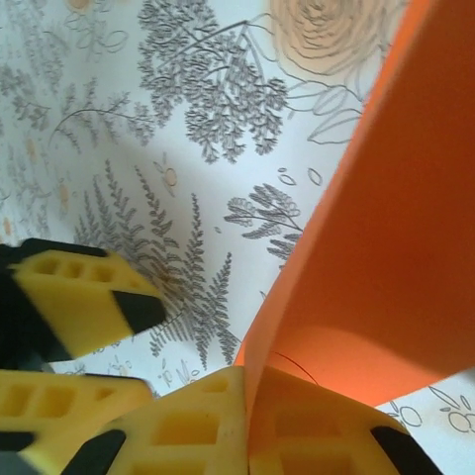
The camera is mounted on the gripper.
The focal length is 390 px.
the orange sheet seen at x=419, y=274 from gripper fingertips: 49 mm
